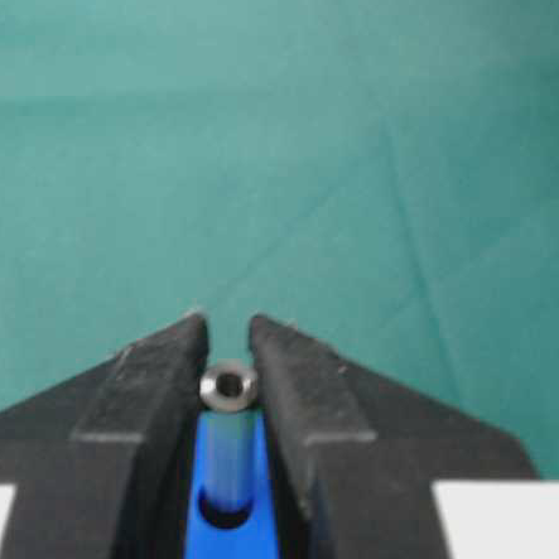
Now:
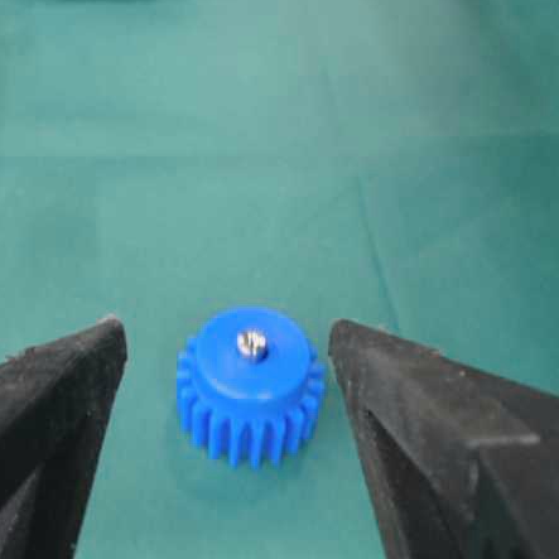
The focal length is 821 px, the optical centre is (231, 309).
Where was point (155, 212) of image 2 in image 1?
[75, 195]
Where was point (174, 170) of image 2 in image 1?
[106, 122]
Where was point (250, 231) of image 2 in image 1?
[222, 225]
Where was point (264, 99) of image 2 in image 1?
out of view
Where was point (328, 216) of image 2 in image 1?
[342, 196]
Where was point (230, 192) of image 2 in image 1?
[191, 157]
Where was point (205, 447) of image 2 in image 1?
out of view
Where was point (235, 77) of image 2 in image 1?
out of view
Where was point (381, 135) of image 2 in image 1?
[419, 56]
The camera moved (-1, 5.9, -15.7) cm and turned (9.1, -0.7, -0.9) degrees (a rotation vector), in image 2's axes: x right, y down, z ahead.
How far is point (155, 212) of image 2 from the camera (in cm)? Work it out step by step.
Same point in image 1: (75, 195)
Lens distortion: small
Corrected for the turn = (75, 195) rotated by (-9.1, 0.7, 0.9) degrees = (88, 324)
Disparity in y = 324 - 212 = 112 px
Pixels from centre = 324 - 309 = 15 px
Depth = (focal length · move down - pixels from centre · move ahead) / disparity = (821 · 5.9 - 15 · (-15.7)) / 112 = (4843.9 - (-235.5)) / 112 = 5079.4 / 112 = 45.4 cm
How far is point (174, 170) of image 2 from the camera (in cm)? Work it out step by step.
Same point in image 1: (106, 122)
Lens distortion: small
Corrected for the turn = (106, 122) rotated by (-9.1, 0.7, 0.9) degrees = (121, 254)
Disparity in y = 254 - 170 = 84 px
Pixels from centre = 254 - 309 = -55 px
Depth = (focal length · move down - pixels from centre · move ahead) / disparity = (821 · 5.9 - (-55) · (-15.7)) / 84 = (4843.9 - 863.5) / 84 = 3980.4 / 84 = 47.4 cm
